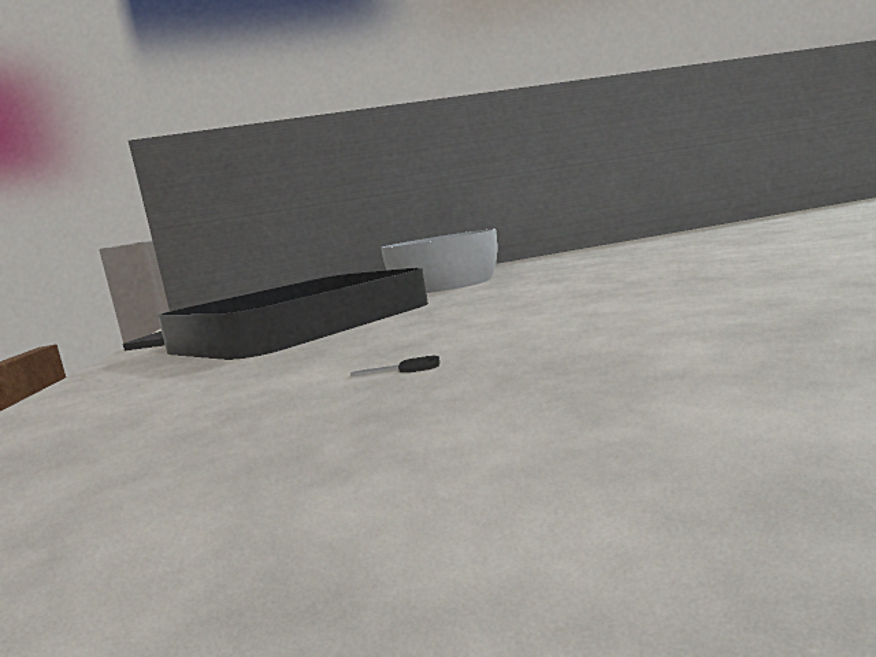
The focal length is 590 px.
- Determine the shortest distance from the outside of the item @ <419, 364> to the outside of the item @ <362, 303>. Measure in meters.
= 0.15
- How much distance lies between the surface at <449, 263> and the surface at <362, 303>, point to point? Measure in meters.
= 0.19
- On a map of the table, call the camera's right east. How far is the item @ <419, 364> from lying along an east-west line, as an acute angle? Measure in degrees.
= 2
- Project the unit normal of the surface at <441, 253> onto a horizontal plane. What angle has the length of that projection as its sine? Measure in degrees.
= 85
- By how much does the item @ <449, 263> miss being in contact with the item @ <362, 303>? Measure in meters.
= 0.04
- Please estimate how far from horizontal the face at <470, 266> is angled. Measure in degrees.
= 74
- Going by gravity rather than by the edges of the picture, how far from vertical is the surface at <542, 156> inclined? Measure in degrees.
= 0
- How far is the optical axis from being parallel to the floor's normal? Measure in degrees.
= 80
